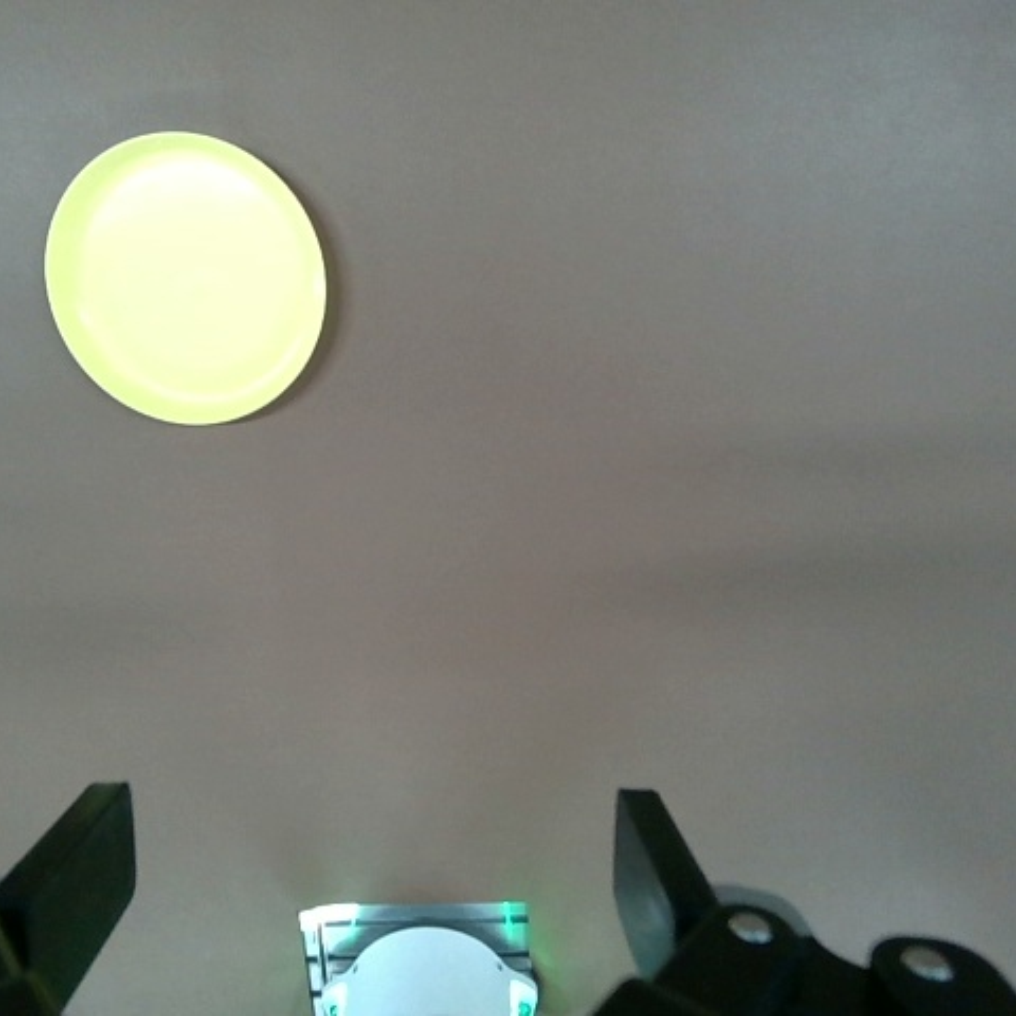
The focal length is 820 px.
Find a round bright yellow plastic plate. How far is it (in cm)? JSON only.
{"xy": [185, 259], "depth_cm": 54.0}
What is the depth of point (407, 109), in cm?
51.5
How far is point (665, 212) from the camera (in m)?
0.529
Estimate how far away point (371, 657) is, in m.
0.629
